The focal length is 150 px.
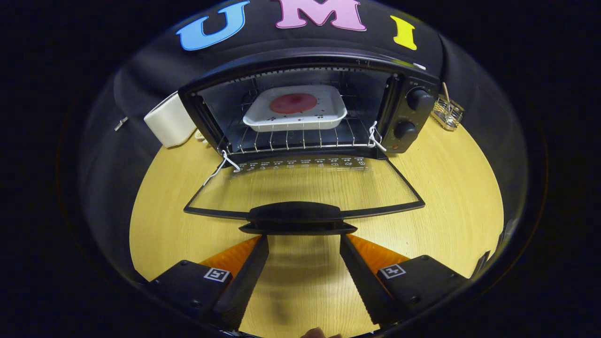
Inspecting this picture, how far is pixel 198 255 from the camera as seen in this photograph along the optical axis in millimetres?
168

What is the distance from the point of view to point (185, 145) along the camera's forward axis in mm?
330

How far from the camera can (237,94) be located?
0.24 meters

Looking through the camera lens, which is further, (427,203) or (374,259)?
(427,203)

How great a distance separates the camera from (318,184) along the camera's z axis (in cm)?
22.6

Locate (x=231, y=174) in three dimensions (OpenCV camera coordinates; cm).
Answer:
(-12.9, -0.2, 24.8)

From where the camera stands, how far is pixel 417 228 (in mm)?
171

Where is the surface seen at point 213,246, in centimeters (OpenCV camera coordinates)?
(-13.7, 12.3, 17.8)

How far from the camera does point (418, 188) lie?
21.0 centimetres

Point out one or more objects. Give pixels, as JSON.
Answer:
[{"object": "folded-down glass door", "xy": [305, 185]}]

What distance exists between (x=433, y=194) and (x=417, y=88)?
0.651 ft

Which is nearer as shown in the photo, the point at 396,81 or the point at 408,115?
the point at 396,81

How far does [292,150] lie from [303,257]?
177 mm

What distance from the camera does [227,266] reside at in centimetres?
8.1

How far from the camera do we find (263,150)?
0.23 metres

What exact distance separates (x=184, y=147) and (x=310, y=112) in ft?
1.18

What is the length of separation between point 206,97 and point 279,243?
0.24m

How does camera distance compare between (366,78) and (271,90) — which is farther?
(271,90)
